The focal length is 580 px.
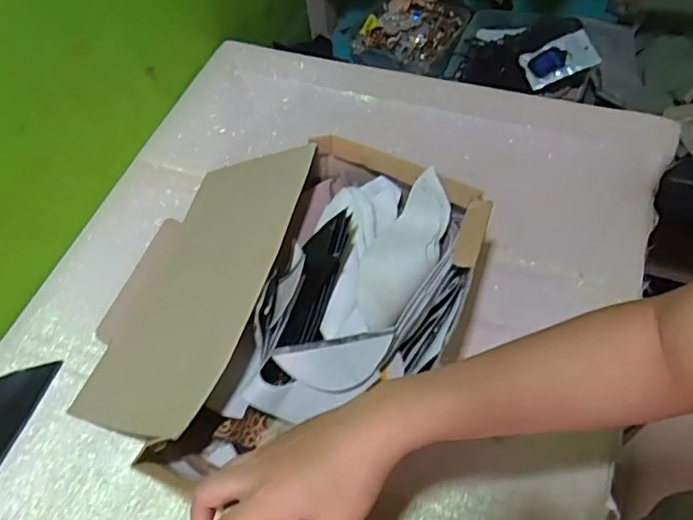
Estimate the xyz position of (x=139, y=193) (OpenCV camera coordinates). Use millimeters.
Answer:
(-254, -81, 693)

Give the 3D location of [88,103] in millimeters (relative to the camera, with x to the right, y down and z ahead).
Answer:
(-308, -187, 668)

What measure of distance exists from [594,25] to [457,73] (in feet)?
0.661

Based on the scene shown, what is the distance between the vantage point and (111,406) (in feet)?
1.861

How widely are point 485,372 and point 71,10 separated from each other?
566mm

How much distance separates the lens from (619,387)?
0.350 meters

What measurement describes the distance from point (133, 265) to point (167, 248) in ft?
0.155

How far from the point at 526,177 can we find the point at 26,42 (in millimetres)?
565

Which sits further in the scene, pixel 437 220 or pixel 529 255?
pixel 529 255

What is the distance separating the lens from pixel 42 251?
61.4 centimetres

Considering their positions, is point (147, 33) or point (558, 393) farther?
point (147, 33)

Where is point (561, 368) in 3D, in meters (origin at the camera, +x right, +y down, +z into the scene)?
(0.126, 0.064, 0.354)

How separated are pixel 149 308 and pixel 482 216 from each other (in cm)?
36.0

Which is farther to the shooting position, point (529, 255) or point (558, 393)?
point (529, 255)

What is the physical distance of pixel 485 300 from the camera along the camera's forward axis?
0.591 meters

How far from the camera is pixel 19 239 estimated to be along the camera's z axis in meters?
0.586

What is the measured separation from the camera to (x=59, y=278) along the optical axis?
2.095 ft

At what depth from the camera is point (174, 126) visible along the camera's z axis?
0.748m

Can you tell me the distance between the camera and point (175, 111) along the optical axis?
763 mm

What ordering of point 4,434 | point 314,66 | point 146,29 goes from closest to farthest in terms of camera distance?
point 4,434, point 146,29, point 314,66

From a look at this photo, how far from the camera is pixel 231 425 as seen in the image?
0.518m

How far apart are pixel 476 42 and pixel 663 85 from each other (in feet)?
0.898

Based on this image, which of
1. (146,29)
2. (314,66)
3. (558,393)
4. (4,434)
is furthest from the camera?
(314,66)
